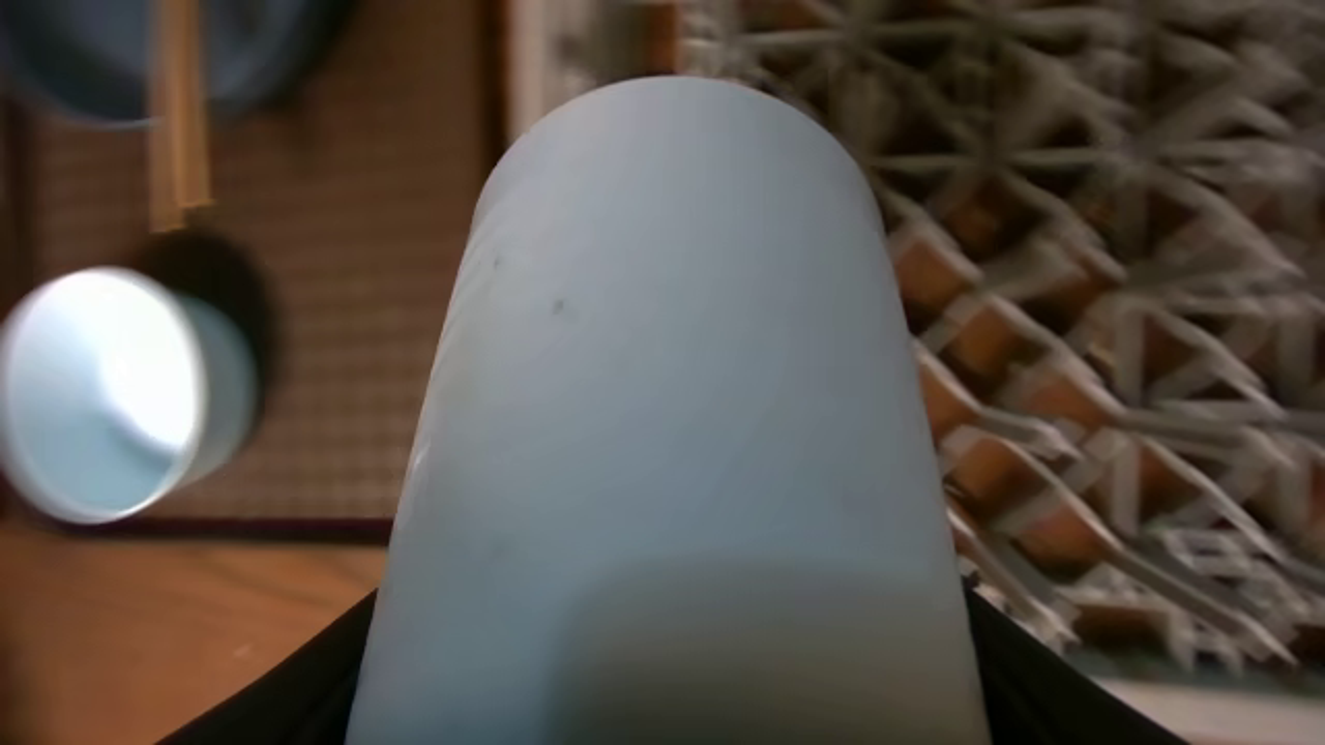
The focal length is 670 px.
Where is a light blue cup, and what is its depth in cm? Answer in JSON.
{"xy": [127, 361], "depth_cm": 36.0}
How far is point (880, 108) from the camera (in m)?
0.275
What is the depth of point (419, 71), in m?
0.334
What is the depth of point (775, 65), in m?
0.286
